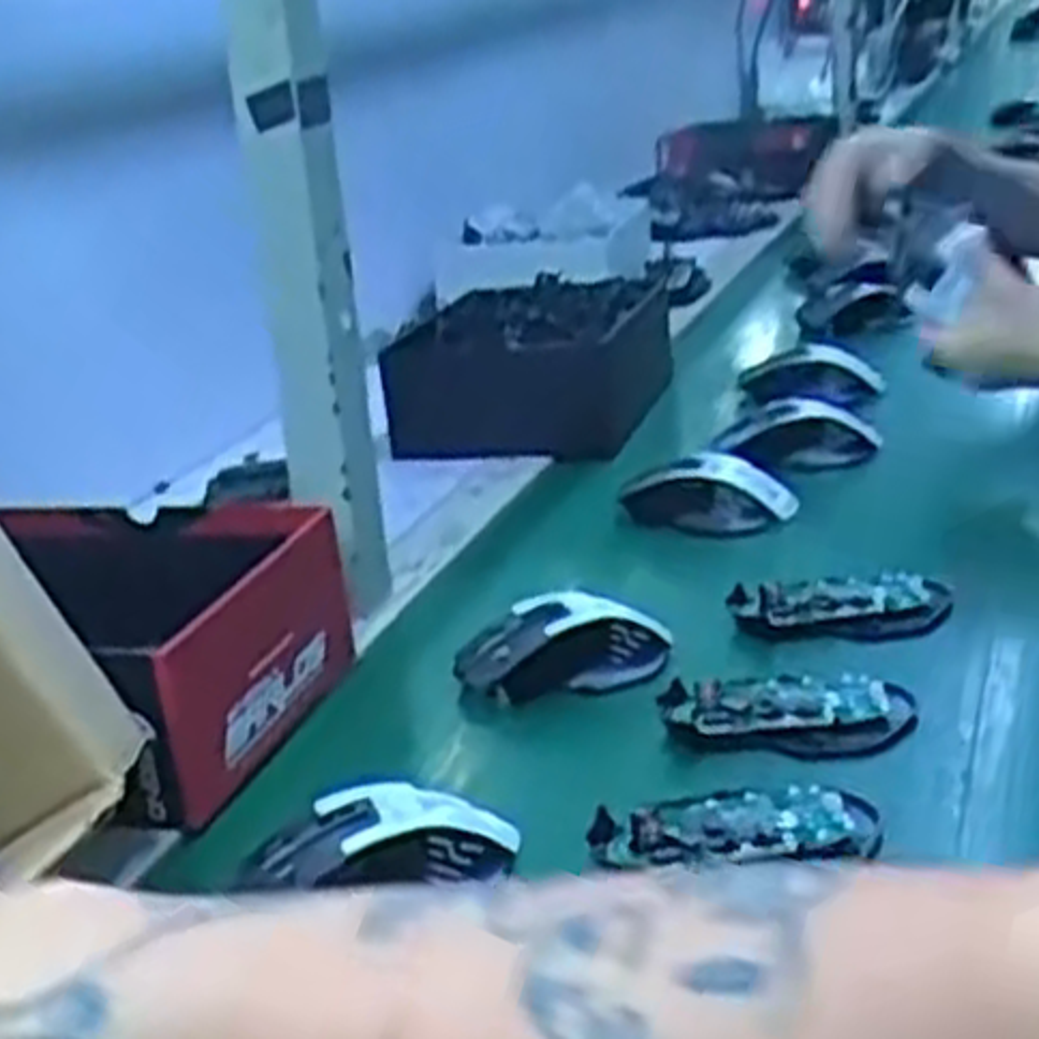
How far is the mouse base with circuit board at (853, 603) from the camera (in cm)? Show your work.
Edges: (725, 606), (953, 606)
Real span ≈ 12.4 cm
Span in the image = 953 − 725 = 228 px
Focal length ≈ 1540 px
Distance = focal length × real span ÷ span in the image = 1540 × 12.4 ÷ 228 = 83.8 cm
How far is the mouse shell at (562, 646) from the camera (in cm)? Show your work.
Edges: (453, 665), (673, 639)
Real span ≈ 11.5 cm
Span in the image = √((673 − 453)² + (665 − 639)²) = 222 px
Distance = focal length × real span ÷ span in the image = 1540 × 11.5 ÷ 222 = 79.8 cm
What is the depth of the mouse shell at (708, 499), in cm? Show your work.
Edges: (625, 486), (797, 510)
Real span ≈ 11.2 cm
Span in the image = √((797 − 625)² + (510 − 486)²) = 174 px
Distance = focal length × real span ÷ span in the image = 1540 × 11.2 ÷ 174 = 99.1 cm
